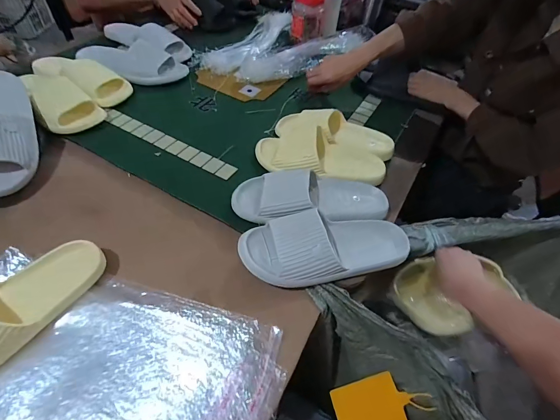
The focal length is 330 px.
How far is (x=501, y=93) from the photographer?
0.70 metres

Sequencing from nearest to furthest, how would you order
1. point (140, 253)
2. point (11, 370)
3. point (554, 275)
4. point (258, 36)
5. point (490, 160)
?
point (11, 370) → point (140, 253) → point (554, 275) → point (490, 160) → point (258, 36)

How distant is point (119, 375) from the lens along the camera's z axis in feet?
1.30

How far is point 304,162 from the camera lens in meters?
0.60

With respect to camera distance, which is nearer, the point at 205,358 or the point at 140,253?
the point at 205,358

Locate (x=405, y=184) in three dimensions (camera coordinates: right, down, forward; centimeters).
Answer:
(26.4, -5.3, 68.1)

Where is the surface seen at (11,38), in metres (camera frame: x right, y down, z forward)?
(-1.659, -1.056, 2.006)

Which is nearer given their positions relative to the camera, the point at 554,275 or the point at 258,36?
the point at 554,275

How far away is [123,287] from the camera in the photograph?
0.47 metres

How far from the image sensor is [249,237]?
49.9 cm

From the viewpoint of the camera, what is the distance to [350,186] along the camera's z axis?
595 millimetres

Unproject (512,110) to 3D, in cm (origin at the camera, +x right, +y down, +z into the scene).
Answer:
(50.1, -21.5, 70.0)

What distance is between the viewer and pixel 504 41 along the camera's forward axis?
2.375 ft

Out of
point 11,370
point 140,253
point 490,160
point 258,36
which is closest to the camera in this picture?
point 11,370

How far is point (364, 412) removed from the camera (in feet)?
1.64

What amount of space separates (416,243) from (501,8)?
55.7 centimetres

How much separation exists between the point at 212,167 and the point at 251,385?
389mm

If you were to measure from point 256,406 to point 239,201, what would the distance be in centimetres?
30.0

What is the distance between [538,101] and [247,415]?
2.514 ft

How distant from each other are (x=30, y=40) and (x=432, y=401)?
2.75m

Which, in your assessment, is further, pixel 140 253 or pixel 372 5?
pixel 372 5

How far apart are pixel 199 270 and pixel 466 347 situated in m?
0.55

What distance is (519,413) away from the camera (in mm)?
573
